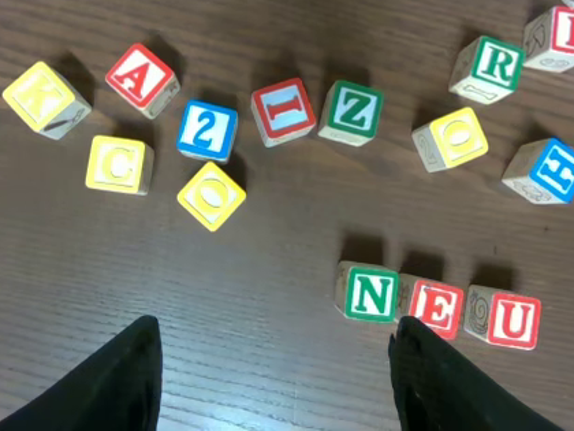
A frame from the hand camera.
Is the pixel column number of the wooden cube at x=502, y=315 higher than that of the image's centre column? yes
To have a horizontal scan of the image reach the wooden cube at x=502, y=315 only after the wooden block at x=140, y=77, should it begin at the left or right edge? left
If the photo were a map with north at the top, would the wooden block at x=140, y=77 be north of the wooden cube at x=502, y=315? yes
